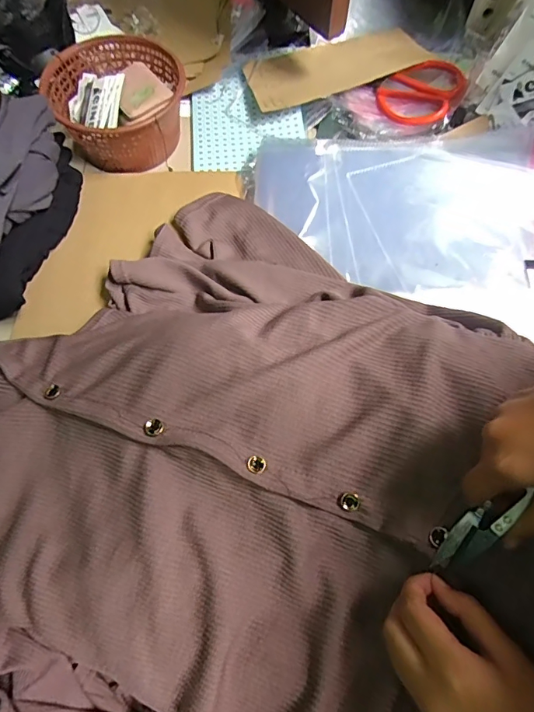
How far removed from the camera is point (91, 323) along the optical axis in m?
0.479

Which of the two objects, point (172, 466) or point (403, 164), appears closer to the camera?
point (172, 466)

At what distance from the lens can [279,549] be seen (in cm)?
29.7

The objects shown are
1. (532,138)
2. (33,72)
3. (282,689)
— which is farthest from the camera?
(33,72)

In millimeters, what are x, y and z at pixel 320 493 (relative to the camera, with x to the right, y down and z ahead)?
(38, 96, 303)

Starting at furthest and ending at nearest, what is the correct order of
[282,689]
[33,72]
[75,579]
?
1. [33,72]
2. [75,579]
3. [282,689]

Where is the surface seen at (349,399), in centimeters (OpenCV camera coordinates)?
(6.3, 3.3, 32.9)

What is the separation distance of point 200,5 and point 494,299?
2.385 feet

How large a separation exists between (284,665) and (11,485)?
0.237 metres

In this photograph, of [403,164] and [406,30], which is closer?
[403,164]

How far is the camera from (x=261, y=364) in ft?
1.096

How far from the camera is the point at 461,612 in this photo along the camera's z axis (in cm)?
24.2

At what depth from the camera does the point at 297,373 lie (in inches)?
12.94

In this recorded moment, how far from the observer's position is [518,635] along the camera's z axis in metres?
0.257

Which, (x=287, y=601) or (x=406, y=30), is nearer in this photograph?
(x=287, y=601)

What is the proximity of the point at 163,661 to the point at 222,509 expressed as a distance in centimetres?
9.9

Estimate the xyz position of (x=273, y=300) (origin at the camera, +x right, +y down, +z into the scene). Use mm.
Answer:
(7, -60, 468)

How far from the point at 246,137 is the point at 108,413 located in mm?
502

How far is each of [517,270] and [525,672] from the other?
1.411ft

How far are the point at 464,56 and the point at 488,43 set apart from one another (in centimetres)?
3.7

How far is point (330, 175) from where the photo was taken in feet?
1.858

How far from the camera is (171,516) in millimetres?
304

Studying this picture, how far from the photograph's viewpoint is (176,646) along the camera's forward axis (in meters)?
0.281
